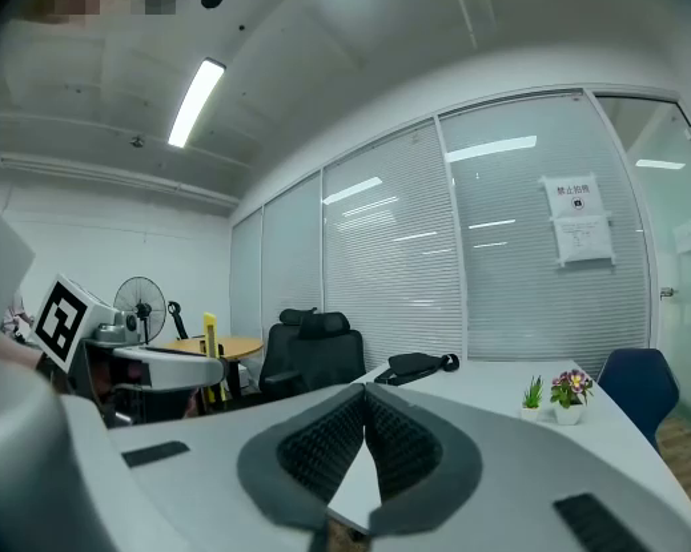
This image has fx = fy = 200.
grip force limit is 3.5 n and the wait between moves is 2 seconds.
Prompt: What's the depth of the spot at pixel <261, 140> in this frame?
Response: The camera is 2.76 meters from the spot at pixel <261, 140>.

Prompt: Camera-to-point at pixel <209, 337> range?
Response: Maybe 0.19 meters.

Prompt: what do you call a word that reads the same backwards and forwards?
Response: a palindrome

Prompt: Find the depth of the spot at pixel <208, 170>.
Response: Around 2.95 meters.

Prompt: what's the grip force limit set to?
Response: 3.5 n

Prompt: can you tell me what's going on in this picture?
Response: it's a wide-angle view from a gripper in an office, with a white table holding two small potted plants and a dark strapped item, plus chairs, a fan and glass partitions with blinds behind.

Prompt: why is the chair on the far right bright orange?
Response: it's not orange, it's dark blue.

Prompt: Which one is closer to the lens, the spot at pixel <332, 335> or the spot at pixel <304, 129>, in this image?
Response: The spot at pixel <332, 335>.

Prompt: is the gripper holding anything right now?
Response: no, there's nothing held between its fingers.

